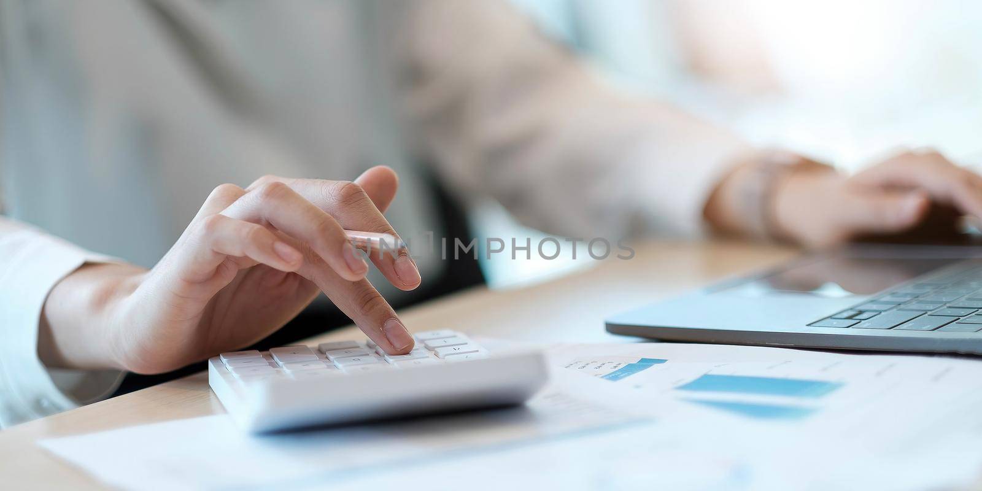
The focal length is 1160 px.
the white calculator longest dimension (centimetres): 14.0
